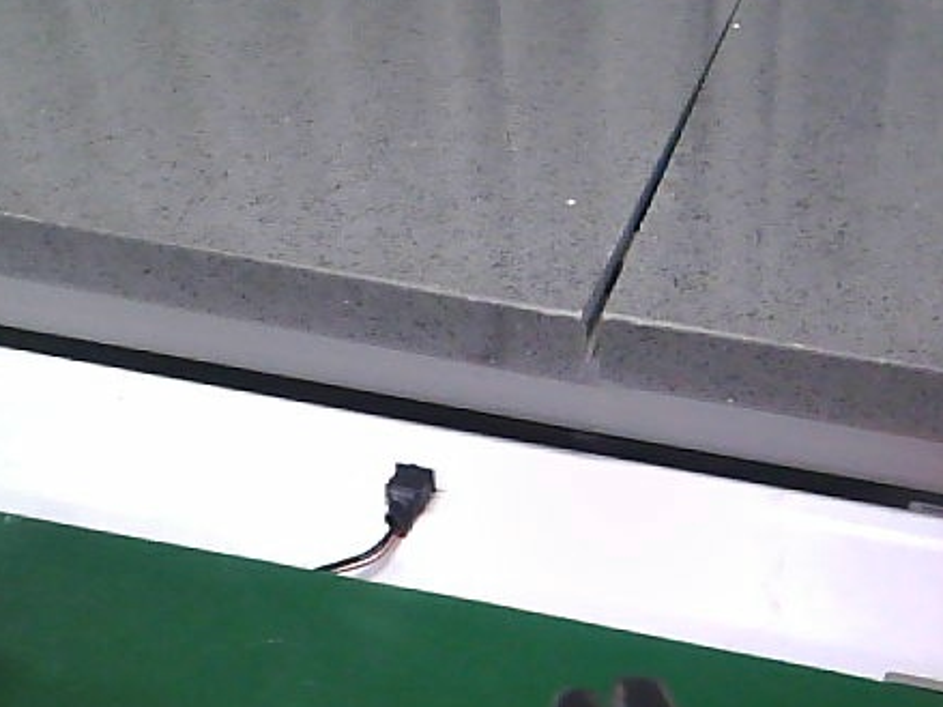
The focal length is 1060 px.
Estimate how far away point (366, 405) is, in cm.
60.1
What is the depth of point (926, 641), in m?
0.490
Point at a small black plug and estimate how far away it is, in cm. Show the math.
Pixel: (413, 484)
Edges: (389, 525), (422, 468)
Size in the image = √((422 − 389)² + (525 − 468)²) = 66 px
Real size ≈ 3.5 cm
Depth = focal length × real size / size in the image = 1060 × 3.5 / 66 = 56.2 cm
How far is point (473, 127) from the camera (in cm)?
65.6
